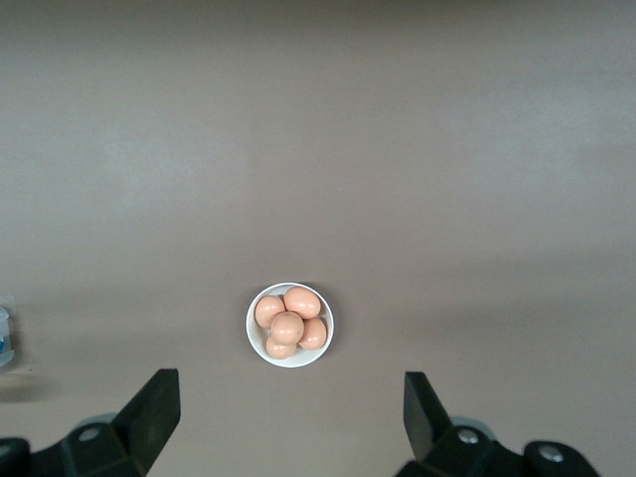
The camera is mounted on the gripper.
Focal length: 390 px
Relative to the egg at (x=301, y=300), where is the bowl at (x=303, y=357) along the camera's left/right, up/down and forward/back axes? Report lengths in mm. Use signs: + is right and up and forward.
[+2, -82, +21]
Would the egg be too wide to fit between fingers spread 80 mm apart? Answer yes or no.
No
